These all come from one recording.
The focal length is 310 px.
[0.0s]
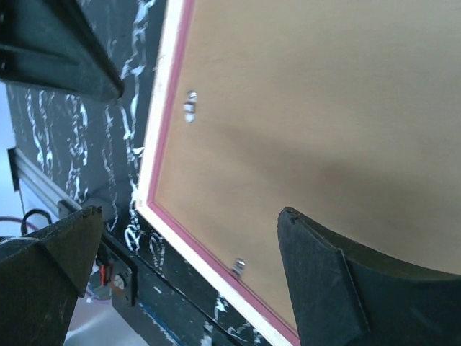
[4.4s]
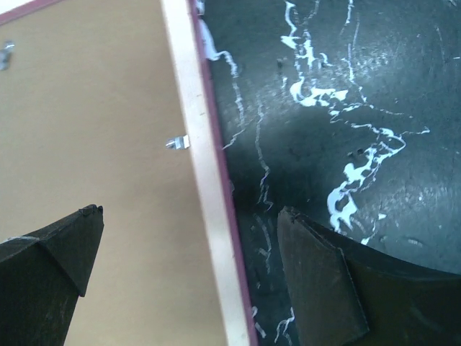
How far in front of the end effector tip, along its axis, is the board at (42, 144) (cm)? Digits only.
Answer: 9.3
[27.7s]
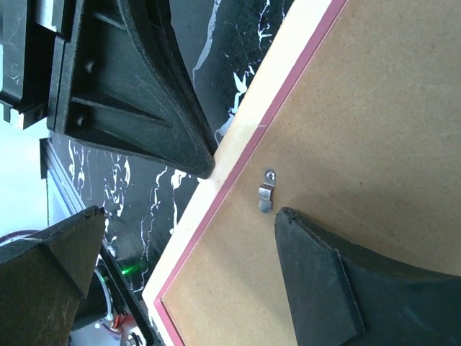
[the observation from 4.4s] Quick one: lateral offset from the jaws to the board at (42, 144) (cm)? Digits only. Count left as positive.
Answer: 11.6
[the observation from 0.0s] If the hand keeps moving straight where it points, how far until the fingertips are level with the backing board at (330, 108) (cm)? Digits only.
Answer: 4.4
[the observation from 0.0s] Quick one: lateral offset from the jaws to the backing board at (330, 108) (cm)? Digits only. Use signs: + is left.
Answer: -7.3
